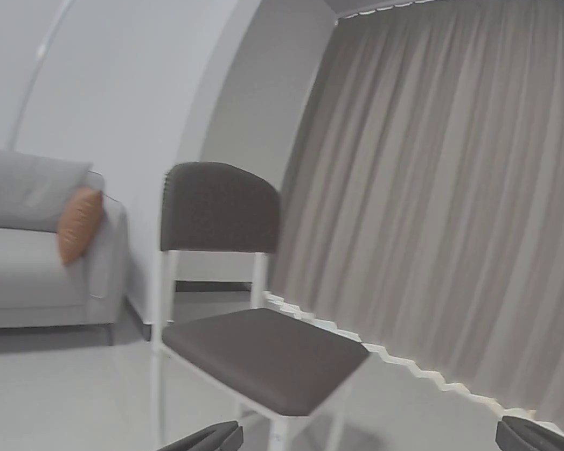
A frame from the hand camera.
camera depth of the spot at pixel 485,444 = 0.7 metres
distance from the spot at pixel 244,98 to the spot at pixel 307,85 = 0.7 metres
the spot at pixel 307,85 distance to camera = 2.6 metres
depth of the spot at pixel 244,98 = 2.2 metres
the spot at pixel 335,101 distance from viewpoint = 2.4 metres
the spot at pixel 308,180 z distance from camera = 2.4 metres
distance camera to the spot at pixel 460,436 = 0.8 metres
